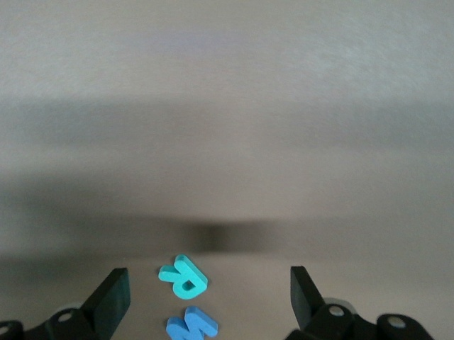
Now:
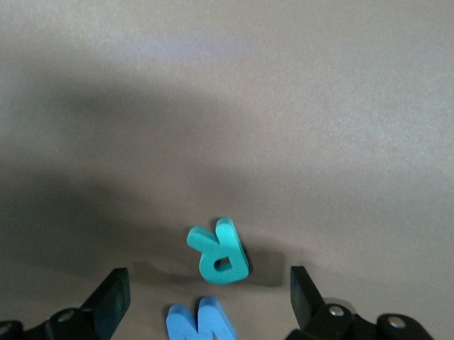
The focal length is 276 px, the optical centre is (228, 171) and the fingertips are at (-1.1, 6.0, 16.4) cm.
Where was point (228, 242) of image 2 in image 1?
[186, 271]
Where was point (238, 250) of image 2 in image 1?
[195, 274]
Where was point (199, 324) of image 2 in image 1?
[188, 325]
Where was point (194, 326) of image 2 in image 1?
[186, 328]
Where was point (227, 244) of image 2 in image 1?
[185, 272]
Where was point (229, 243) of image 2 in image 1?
[186, 271]
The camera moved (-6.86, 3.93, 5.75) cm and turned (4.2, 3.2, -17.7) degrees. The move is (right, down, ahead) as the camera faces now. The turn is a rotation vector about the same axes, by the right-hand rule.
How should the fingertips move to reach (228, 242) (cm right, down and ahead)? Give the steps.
In image 1: (186, 271)
Lens distortion: small
Corrected for the turn = (186, 271) rotated by (-4.2, -3.2, 17.7) degrees = (136, 275)
Parallax in x = 136 - 228 = -92 px
Pixels from centre = 136 - 228 = -92 px
Depth = (focal length * move right - pixels from centre * move ahead) / parallax = (276 * (-6.86) - (-92) * 5.75) / (-92) = (-1893.36 - (-529)) / (-92) = -1364.36 / (-92) = 14.8 cm
Right of the camera = (x - centre x) * depth / focal length = (228 - 228) * 14.8 / 276 = 0.0 cm
Down from the camera = (y - centre y) * depth / focal length = (242 - 171) * 14.8 / 276 = 3.8 cm
From the fingertips = (right, down, depth) - fingertips = (0.0, 3.8, 14.8) - (-1.1, 6.0, 16.4) = (1.1, -2.2, -1.6) cm
Between the fingers? no
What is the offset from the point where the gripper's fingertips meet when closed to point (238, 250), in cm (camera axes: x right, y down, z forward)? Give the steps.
In image 1: (195, 274)
Lens distortion: small
Corrected for the turn = (195, 274) rotated by (-4.2, -3.2, 17.7) degrees = (144, 281)
Parallax in x = 144 - 238 = -94 px
Pixels from centre = 144 - 228 = -84 px
Depth = (focal length * move right - pixels from centre * move ahead) / parallax = (276 * (-6.86) - (-84) * 5.75) / (-94) = (-1893.36 - (-483)) / (-94) = -1410.36 / (-94) = 15.0 cm
Right of the camera = (x - centre x) * depth / focal length = (238 - 228) * 15.0 / 276 = 0.5 cm
Down from the camera = (y - centre y) * depth / focal length = (250 - 171) * 15.0 / 276 = 4.3 cm
From the fingertips = (right, down, depth) - fingertips = (0.5, 4.3, 15.0) - (-1.1, 6.0, 16.4) = (1.6, -1.7, -1.4) cm
Between the fingers? maybe
